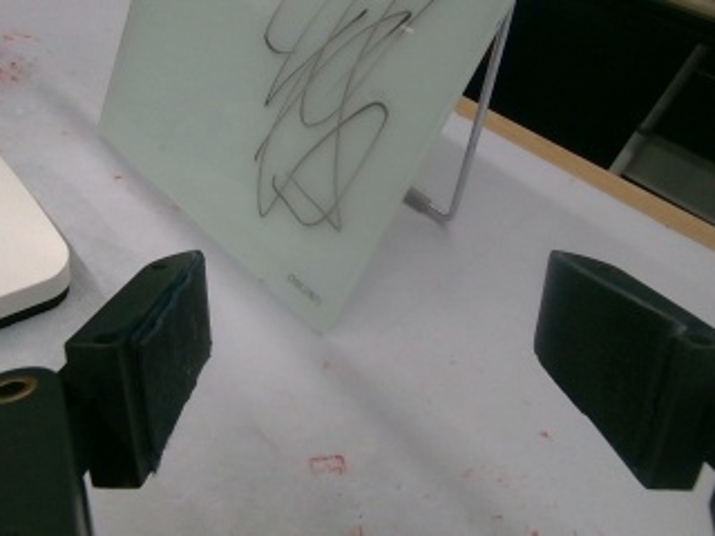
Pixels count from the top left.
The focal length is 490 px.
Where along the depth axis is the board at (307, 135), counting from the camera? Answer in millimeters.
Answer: about 225 mm
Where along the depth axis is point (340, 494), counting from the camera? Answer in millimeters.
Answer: about 179 mm
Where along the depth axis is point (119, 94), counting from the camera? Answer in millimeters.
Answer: about 293 mm
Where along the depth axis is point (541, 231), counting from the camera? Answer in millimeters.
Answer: about 347 mm
